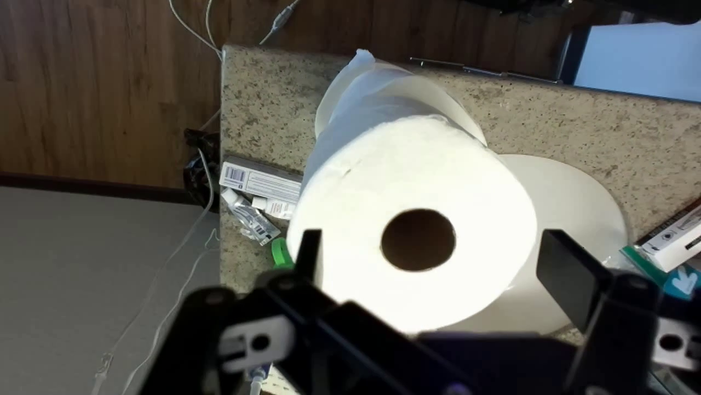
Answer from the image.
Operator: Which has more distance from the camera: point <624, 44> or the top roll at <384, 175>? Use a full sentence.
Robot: In terms of distance to the camera, between the top roll at <384, 175> and point <624, 44> the larger belongs to point <624, 44>.
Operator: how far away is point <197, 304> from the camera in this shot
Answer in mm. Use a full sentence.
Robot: Point <197, 304> sits 105 millimeters from the camera.
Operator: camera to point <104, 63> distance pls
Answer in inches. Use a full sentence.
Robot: The camera is separated from point <104, 63> by 51.0 inches.
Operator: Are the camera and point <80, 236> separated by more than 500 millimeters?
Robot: Yep
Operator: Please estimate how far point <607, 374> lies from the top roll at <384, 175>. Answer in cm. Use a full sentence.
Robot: The 3D distance between point <607, 374> and the top roll at <384, 175> comes to 14.7 centimeters.
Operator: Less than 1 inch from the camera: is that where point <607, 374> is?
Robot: Nope
